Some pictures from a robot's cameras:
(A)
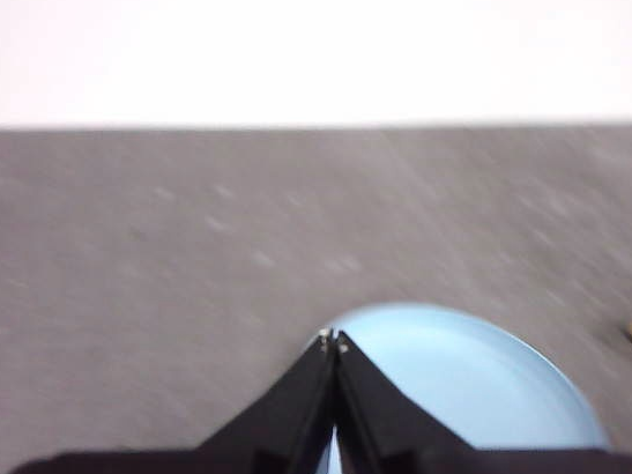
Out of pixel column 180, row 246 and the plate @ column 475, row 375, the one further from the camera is pixel column 180, row 246.
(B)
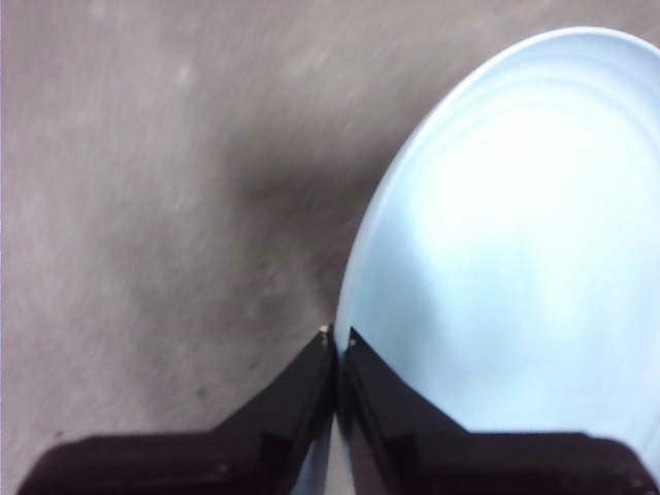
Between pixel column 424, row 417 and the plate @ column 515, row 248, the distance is 11.0 centimeters.
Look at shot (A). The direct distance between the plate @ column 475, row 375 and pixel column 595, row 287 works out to 20.5 centimeters.
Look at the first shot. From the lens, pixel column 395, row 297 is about 47.5 centimeters away.
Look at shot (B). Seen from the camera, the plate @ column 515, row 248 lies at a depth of 17.5 centimeters.
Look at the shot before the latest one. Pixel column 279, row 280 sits 48.3 centimeters from the camera.
